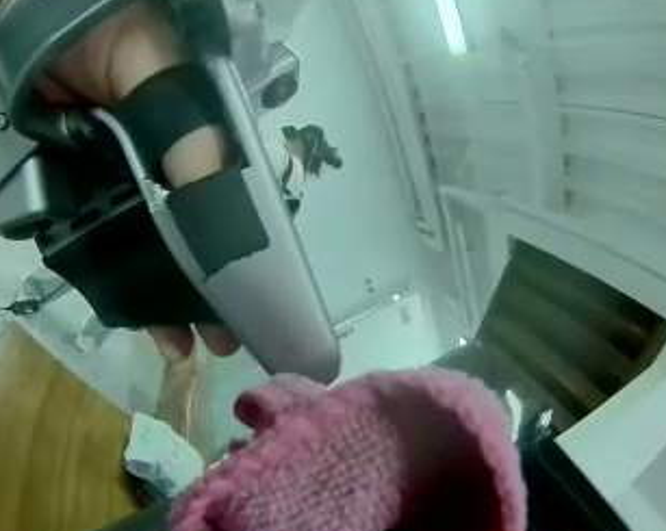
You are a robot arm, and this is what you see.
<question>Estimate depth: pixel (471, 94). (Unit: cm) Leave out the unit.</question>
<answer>235.5</answer>
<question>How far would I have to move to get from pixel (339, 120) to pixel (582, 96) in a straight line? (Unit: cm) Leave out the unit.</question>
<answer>199.4</answer>
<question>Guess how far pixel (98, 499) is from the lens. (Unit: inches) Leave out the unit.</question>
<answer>13.6</answer>
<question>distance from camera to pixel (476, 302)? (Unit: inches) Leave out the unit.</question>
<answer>127.6</answer>
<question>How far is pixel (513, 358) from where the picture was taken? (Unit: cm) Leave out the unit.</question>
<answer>229.9</answer>
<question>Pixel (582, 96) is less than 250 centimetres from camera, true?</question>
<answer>Yes</answer>
